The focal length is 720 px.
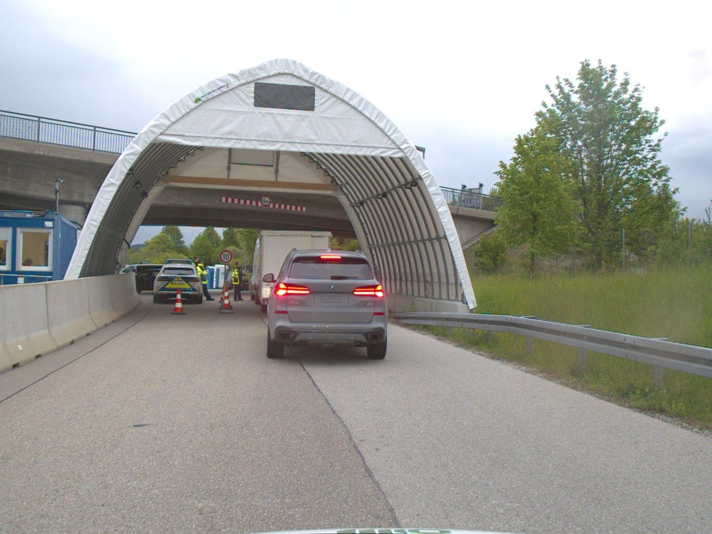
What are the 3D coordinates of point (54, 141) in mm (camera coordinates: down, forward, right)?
(-5474, 32748, -13778)

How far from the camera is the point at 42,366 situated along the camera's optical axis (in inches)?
417

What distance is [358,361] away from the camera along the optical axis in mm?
11651

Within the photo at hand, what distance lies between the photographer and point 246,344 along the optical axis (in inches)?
540

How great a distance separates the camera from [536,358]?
12.3 m

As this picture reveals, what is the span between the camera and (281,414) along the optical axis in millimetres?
7432

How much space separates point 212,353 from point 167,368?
1.78 metres

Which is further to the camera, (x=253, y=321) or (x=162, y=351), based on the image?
(x=253, y=321)

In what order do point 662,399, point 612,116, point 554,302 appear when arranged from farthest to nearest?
point 612,116
point 554,302
point 662,399

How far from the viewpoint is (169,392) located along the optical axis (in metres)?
8.53

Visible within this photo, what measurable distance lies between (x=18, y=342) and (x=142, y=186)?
1285cm

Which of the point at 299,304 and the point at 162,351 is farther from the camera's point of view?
the point at 162,351

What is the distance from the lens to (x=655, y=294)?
1365 cm

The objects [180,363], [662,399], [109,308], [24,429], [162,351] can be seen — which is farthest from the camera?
[109,308]

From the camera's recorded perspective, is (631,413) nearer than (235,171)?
Yes

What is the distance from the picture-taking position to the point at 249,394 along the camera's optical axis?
8445mm

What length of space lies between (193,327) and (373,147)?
21.7 ft

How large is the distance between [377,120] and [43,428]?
46.7 ft

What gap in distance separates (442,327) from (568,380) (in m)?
6.95

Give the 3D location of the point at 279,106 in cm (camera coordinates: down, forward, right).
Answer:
(-403, 1891, -201)

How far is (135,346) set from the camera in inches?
515

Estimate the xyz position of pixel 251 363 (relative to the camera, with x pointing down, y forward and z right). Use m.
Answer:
(1.42, 11.08, -1.61)

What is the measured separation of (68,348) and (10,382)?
4.07 m
